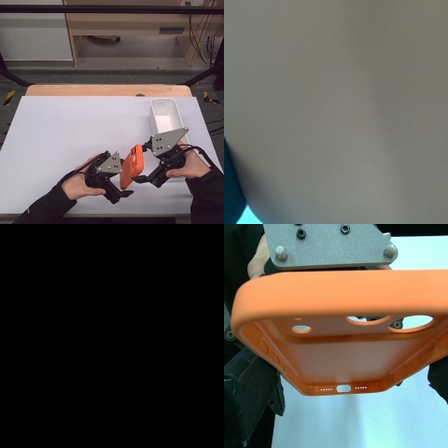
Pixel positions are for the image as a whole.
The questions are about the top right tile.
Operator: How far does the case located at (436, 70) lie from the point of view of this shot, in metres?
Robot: Around 0.058 metres.
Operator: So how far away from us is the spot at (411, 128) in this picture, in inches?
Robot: Estimated at 2.6 inches.
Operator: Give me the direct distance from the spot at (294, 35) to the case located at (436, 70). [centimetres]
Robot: Around 2.3 centimetres, point to point.
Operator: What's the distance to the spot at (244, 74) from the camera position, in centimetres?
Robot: About 7.1 centimetres.
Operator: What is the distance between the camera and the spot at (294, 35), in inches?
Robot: The depth is 2.5 inches.
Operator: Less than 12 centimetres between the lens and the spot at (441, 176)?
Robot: Yes
